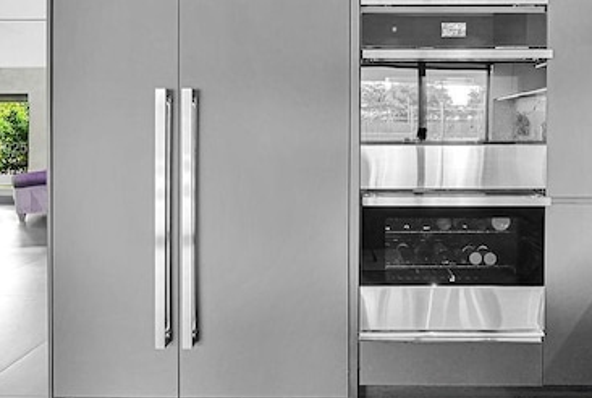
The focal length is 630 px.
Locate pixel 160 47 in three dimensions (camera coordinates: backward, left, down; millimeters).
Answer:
(-2387, 507, -572)

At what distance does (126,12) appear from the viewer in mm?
2382

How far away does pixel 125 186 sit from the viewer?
2.45 m

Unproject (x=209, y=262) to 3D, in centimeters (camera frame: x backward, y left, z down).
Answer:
(-247, 33, 24)

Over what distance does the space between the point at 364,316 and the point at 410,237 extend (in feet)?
1.16

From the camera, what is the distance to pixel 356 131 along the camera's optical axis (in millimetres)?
2395

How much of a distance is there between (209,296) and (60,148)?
2.62 feet

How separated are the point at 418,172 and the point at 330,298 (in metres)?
0.59

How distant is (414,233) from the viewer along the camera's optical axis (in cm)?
247

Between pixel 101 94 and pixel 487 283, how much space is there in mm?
1657

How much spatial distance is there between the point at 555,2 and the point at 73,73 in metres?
1.86

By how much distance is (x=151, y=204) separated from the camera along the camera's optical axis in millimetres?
2446

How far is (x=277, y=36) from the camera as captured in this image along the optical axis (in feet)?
7.78

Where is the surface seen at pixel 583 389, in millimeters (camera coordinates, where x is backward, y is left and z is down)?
(-2548, -1155, 761)

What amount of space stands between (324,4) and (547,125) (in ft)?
3.22

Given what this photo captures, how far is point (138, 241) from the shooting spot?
8.08 feet

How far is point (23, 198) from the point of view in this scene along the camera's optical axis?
27.5 ft

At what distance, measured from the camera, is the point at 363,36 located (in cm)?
238
